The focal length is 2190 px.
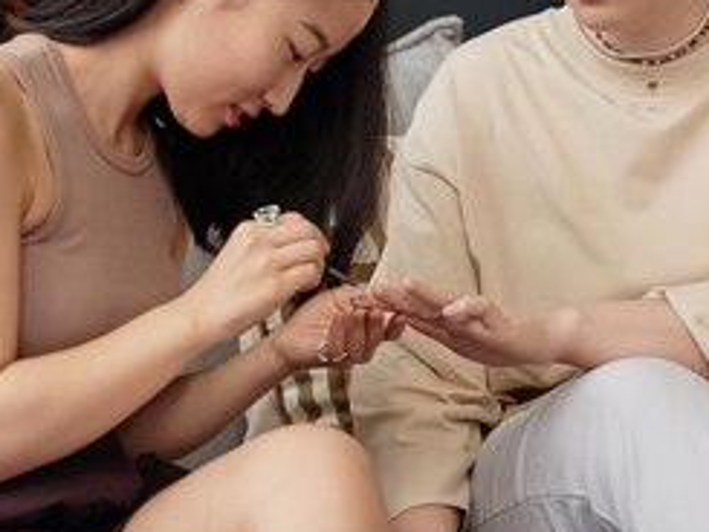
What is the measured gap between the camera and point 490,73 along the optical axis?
230 cm

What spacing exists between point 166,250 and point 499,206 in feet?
1.43

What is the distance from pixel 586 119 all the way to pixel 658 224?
134 millimetres

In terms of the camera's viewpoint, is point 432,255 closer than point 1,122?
No

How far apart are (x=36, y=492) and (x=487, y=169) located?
2.28 feet

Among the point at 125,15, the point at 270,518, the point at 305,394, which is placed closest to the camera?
the point at 270,518

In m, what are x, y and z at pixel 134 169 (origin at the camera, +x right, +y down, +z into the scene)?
(-0.19, -0.09, 1.92)

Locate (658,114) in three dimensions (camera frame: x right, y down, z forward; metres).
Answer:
(0.30, -0.15, 2.21)

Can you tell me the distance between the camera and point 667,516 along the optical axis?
1.76 meters

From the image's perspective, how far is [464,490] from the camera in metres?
2.08

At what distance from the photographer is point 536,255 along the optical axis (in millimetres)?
2225

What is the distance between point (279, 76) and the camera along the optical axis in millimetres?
1856

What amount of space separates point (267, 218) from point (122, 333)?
17cm

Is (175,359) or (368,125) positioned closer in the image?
(175,359)

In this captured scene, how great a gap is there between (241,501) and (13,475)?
20cm

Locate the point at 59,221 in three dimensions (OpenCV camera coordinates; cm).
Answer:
(-25, -4, 182)

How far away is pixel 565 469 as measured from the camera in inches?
75.4

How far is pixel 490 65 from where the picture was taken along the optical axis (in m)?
2.30

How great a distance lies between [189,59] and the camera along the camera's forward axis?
72.6 inches

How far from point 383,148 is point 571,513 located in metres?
0.39

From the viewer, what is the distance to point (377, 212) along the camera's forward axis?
6.89 feet

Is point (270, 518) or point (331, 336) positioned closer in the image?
point (270, 518)

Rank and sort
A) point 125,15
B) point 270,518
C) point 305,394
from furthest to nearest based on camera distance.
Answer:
point 305,394
point 125,15
point 270,518
